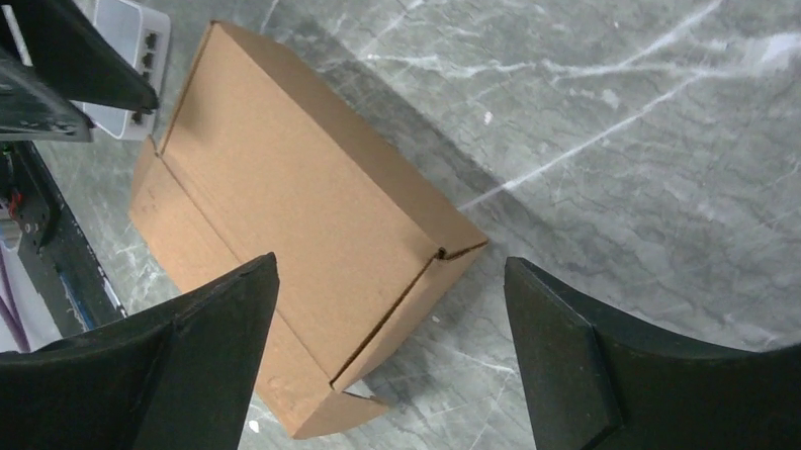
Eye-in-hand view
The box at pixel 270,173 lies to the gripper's left.
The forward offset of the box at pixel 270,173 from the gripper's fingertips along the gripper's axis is 7.3 cm.
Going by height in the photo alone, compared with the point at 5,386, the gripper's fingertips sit higher.
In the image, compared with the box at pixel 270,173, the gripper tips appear lower.
